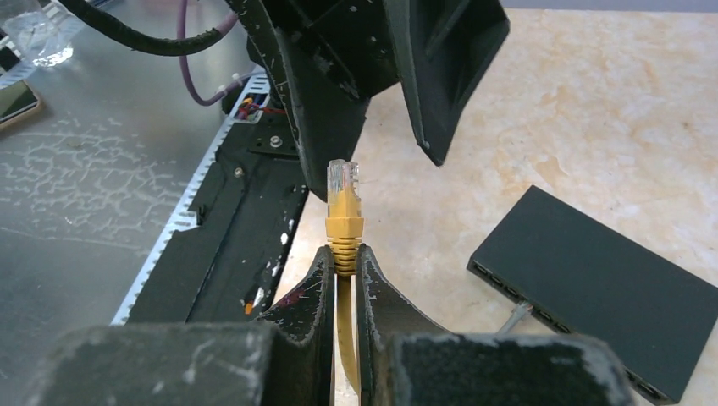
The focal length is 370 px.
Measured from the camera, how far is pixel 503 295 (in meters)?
0.30

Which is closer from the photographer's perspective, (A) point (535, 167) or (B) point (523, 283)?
(B) point (523, 283)

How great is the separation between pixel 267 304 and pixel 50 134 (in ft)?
1.25

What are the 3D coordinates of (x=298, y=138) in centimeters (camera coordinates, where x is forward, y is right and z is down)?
(15.8, -2.6, -2.9)

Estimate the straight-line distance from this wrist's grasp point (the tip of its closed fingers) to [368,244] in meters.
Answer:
0.19

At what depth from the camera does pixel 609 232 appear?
0.30 meters

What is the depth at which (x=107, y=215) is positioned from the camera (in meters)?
0.38

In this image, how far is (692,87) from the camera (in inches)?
16.87

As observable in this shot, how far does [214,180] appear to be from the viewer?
39.2cm

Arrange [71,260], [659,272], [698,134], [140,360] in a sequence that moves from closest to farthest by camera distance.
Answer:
[140,360]
[659,272]
[71,260]
[698,134]

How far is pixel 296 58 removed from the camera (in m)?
0.17

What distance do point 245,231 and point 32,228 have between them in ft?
0.74

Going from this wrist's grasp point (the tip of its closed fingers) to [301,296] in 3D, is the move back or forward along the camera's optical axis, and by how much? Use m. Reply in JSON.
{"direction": "back", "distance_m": 0.056}

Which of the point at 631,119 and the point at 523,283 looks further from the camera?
the point at 631,119

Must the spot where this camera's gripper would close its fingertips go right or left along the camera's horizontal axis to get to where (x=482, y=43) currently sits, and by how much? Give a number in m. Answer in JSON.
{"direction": "right", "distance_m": 0.055}

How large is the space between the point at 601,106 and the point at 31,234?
63.5 cm

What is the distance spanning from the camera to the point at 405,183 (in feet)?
1.25

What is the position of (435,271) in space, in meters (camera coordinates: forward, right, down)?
(0.322, 0.067, 0.058)

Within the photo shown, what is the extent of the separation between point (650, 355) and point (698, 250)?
13.1 centimetres

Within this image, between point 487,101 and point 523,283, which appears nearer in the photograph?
point 523,283

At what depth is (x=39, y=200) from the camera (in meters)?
0.39

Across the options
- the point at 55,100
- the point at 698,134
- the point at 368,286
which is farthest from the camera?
the point at 55,100

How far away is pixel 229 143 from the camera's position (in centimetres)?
42.4

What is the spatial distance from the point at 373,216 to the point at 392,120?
137 mm

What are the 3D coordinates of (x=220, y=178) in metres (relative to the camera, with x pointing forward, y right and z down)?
(0.393, -0.149, -0.030)

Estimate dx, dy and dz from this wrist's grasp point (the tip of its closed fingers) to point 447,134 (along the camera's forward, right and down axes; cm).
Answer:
(-2.1, 3.5, -4.5)

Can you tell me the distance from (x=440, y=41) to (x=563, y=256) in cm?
23.3
